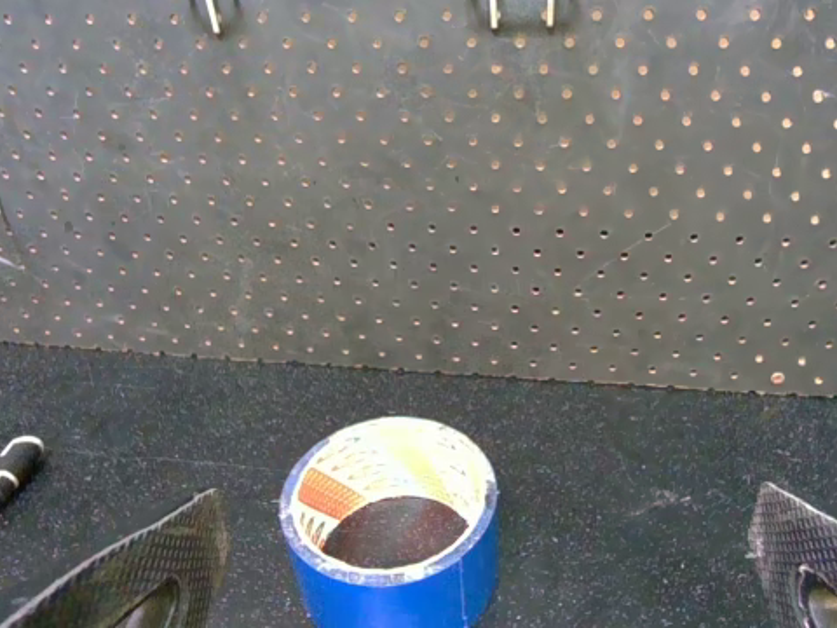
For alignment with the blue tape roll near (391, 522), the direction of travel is left.
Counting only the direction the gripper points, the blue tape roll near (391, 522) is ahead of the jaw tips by 12.9cm.
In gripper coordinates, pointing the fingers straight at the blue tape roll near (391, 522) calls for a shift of 5.1cm left and 15.1cm down.
